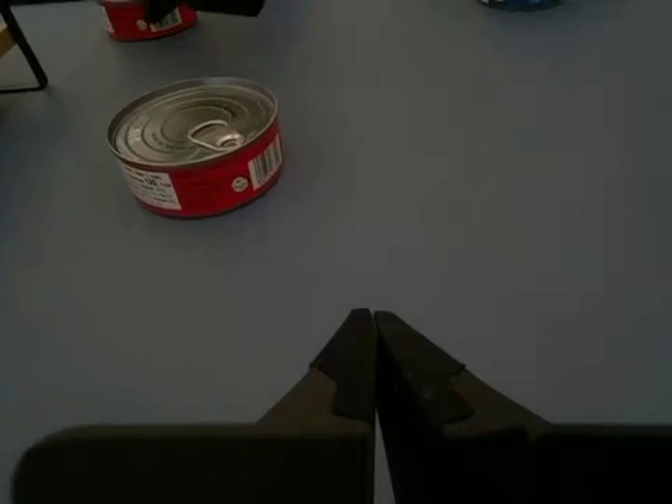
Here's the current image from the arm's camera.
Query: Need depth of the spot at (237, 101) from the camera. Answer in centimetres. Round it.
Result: Around 24 cm.
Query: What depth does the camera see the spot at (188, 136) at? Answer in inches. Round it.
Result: About 9 in.
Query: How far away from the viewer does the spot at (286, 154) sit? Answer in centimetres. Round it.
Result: I'd estimate 26 cm.
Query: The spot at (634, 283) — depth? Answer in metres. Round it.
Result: I'd estimate 0.18 m.
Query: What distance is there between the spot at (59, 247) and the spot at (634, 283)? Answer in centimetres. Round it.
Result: Roughly 26 cm in a straight line.
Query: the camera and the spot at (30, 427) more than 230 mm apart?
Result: No
